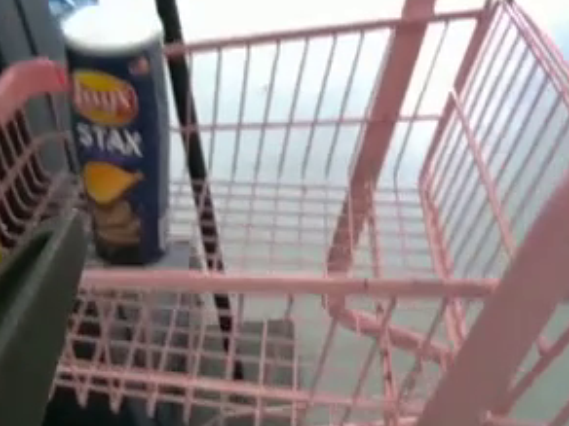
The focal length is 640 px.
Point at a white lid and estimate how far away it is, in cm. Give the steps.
Pixel: (112, 30)
Opposite edges: (63, 29), (162, 29)
Size in pixels = 162 − 63 = 99 px
True size ≈ 6.7 cm
Depth = focal length × true size / size in pixels = 640 × 6.7 / 99 = 43.3 cm
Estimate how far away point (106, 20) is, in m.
0.442
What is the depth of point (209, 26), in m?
2.760
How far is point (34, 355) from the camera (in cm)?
10.3
